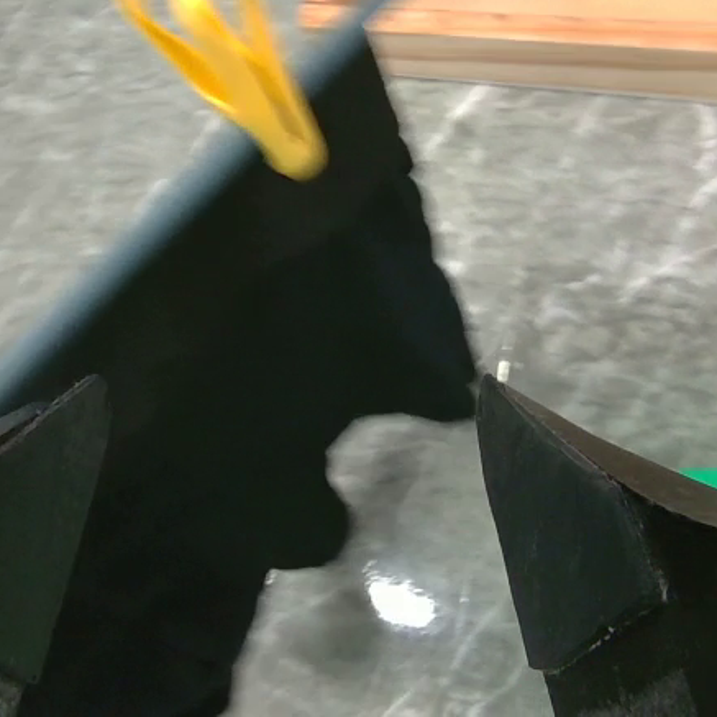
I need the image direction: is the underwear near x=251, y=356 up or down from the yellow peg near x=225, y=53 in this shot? down
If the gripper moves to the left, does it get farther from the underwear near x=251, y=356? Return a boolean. False
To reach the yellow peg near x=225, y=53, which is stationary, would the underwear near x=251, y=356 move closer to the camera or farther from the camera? closer
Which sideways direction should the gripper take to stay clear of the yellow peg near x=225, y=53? right
